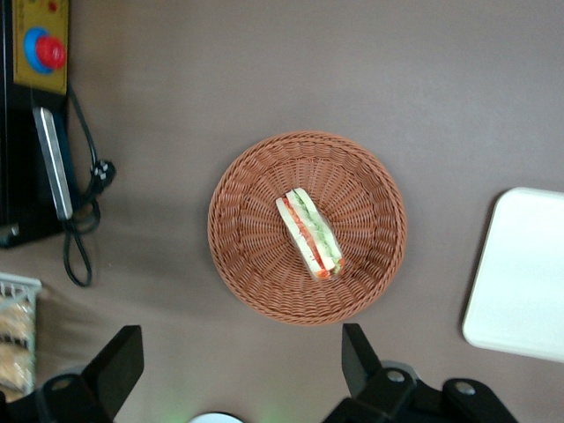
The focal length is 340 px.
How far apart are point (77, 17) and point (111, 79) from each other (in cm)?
10.4

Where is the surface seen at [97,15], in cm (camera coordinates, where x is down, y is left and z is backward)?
(-31.1, 29.0, -52.6)

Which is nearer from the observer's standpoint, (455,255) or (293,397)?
(455,255)

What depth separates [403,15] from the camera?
1.611 feet

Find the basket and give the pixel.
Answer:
[248, 265]

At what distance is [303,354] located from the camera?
602 millimetres

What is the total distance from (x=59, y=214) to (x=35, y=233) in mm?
73

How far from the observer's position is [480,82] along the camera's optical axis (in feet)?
1.636

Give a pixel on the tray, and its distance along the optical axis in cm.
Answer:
(520, 274), 54.2 cm

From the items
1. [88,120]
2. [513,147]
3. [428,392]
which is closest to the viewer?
[428,392]

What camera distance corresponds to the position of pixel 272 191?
0.540 meters

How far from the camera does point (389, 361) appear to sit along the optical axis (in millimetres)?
563

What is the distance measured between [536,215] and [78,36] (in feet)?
2.511

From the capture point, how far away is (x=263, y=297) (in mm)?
543

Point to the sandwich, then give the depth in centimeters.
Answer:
(310,233), 46.8 centimeters

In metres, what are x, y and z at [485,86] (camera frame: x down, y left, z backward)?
(-0.190, -0.295, -0.499)

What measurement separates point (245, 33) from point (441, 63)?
29.5 centimetres

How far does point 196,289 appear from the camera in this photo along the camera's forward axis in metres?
0.596

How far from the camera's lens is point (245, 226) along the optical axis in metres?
0.555

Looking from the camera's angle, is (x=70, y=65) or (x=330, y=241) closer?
(x=330, y=241)
